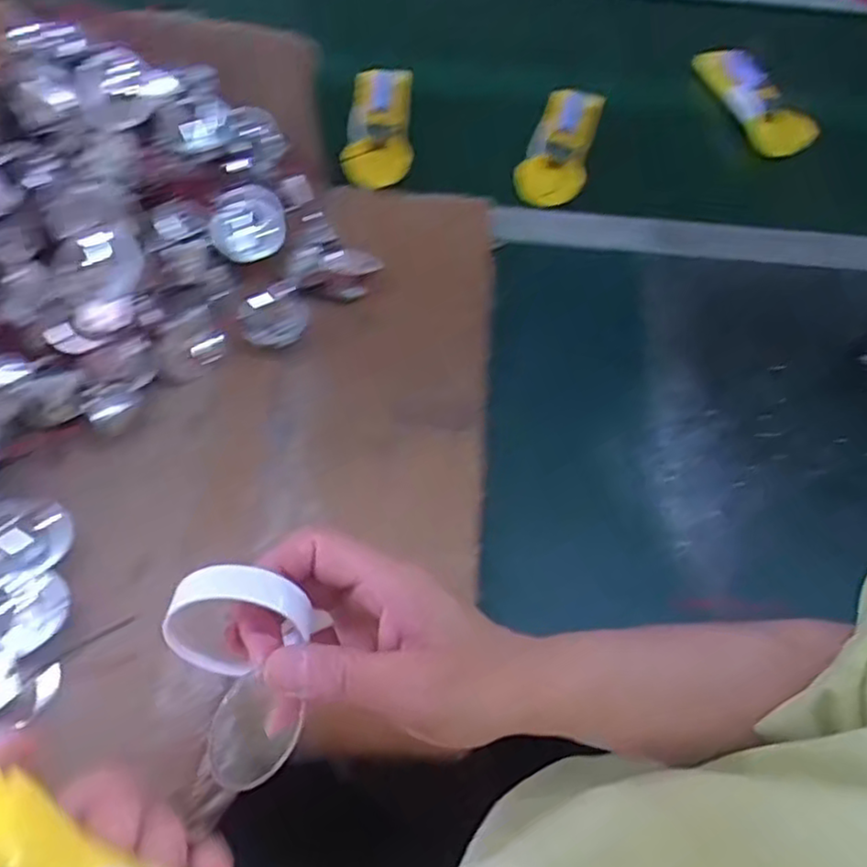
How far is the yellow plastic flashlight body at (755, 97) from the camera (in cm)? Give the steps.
Edge pixels: (702, 52), (800, 152)
Actual size ≈ 14.1 cm
Apparent size = √((800 - 702)² + (152 - 52)²) = 140 px
Focal length ≈ 700 px
Distance = focal length × actual size / apparent size = 700 × 14.1 / 140 = 70.5 cm
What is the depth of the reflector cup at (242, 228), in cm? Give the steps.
Edge pixels: (248, 184), (248, 264)
Actual size ≈ 6.1 cm
Apparent size = 264 - 184 = 80 px
Distance = focal length × actual size / apparent size = 700 × 6.1 / 80 = 53.4 cm
